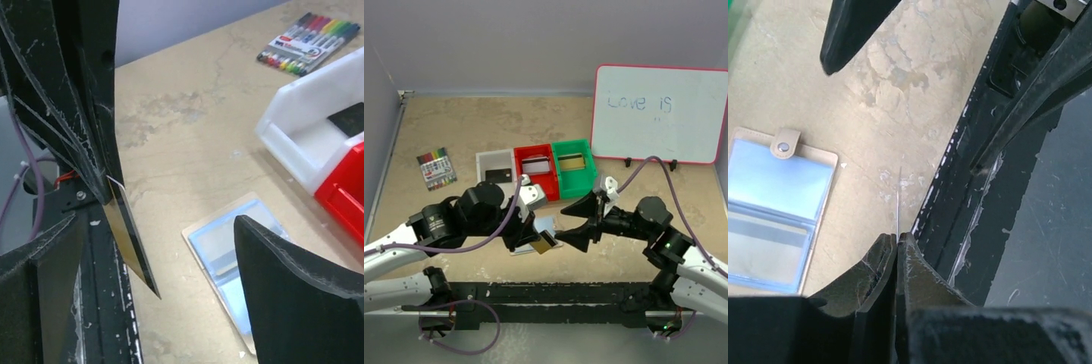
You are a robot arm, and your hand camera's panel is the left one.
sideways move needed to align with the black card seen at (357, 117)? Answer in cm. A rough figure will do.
right: 26 centimetres
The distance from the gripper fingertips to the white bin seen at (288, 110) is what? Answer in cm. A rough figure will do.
33 centimetres
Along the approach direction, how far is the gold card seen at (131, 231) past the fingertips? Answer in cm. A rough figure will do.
2 centimetres
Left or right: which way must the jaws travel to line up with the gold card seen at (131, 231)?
left
